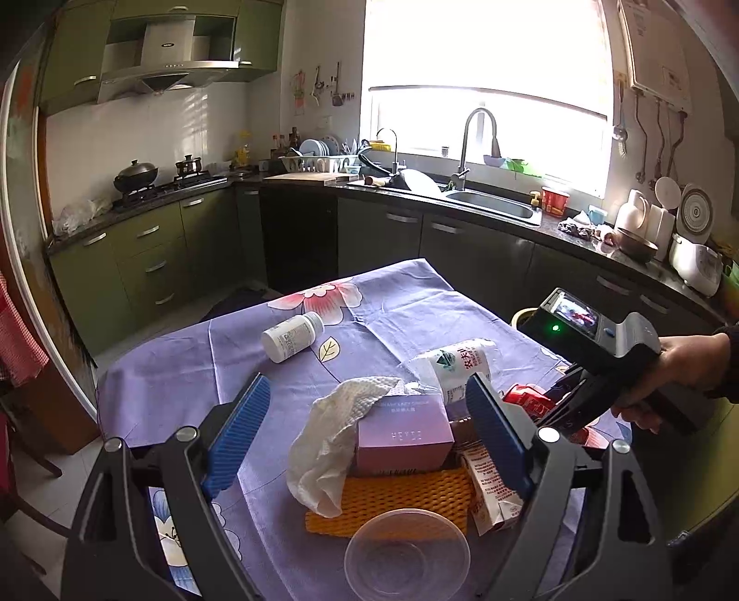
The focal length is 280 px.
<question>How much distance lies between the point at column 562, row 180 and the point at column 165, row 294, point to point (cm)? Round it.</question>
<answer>228 cm.</answer>
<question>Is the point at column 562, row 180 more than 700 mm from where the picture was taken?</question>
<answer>Yes.</answer>
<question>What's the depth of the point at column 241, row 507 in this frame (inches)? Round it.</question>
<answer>8 in.</answer>
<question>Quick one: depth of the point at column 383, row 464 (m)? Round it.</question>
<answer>0.21 m.</answer>
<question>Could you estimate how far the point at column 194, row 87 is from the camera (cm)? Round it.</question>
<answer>136 cm.</answer>
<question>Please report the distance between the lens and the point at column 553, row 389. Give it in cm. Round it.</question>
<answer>27 cm.</answer>
